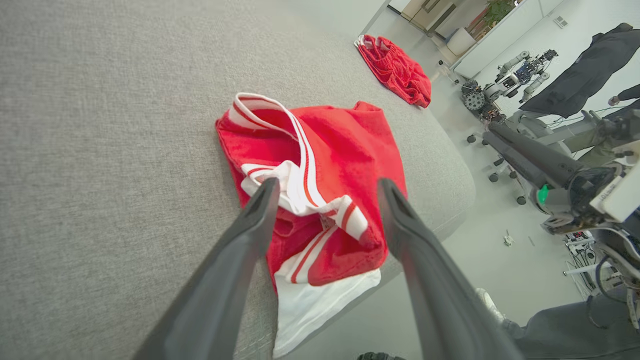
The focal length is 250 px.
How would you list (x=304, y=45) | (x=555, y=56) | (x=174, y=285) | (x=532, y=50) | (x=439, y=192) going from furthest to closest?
(x=532, y=50)
(x=555, y=56)
(x=439, y=192)
(x=304, y=45)
(x=174, y=285)

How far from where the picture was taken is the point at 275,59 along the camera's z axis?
0.915 feet

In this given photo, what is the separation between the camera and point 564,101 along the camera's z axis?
133.6cm

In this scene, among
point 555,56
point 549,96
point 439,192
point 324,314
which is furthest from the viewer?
point 555,56

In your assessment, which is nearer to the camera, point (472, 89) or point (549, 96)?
point (549, 96)

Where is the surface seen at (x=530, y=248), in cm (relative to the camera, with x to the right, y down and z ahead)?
(131.2, 47.6, 144.9)

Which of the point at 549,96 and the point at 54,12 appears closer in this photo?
the point at 54,12

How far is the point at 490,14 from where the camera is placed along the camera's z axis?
3363 millimetres

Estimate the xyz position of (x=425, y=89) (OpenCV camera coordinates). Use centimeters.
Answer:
(22.1, -17.0, 49.6)

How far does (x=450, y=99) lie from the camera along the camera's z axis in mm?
2400

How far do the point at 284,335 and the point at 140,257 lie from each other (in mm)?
116

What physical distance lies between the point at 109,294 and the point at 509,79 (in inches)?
126.74

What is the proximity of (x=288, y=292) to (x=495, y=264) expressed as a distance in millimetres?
1276

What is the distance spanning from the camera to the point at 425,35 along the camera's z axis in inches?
140.20

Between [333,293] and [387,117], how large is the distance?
0.889 ft

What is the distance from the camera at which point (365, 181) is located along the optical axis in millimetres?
186

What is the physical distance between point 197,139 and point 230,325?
0.481ft

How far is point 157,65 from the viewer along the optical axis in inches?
7.24

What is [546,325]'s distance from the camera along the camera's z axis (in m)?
0.59

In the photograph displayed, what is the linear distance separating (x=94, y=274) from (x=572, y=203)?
0.34 metres

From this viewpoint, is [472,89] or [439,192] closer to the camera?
[439,192]

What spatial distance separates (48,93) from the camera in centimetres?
13.3

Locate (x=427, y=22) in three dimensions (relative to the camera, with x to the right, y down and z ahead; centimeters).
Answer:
(166.6, -228.4, 363.6)
